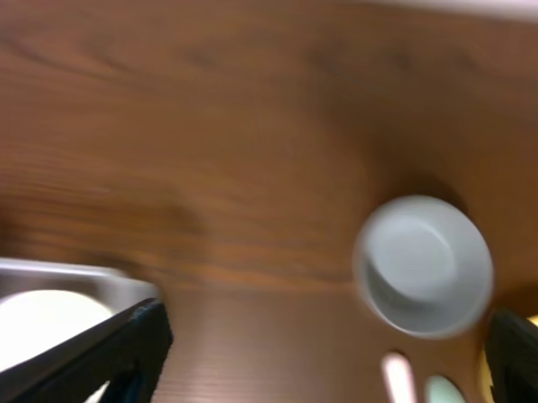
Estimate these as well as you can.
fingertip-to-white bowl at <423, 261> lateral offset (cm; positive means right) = +9.9
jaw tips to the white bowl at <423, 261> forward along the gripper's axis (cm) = 23.3
